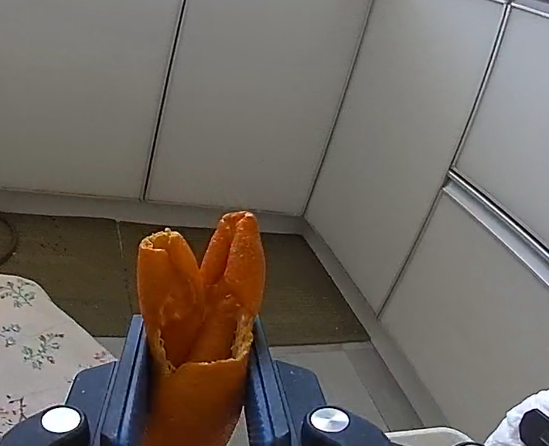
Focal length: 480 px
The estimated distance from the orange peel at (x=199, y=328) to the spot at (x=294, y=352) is thirty-two inches.
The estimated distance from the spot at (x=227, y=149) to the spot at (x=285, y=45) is ten inches.
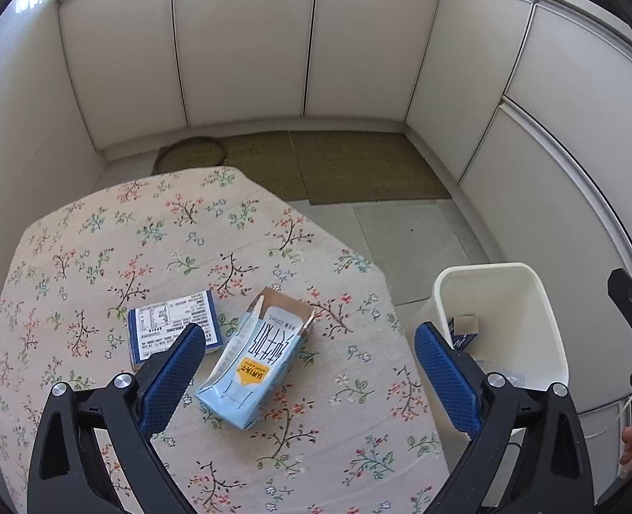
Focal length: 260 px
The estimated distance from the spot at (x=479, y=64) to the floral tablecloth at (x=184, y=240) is thirty-one inches.
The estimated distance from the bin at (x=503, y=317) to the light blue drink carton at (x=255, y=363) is sixteen inches.
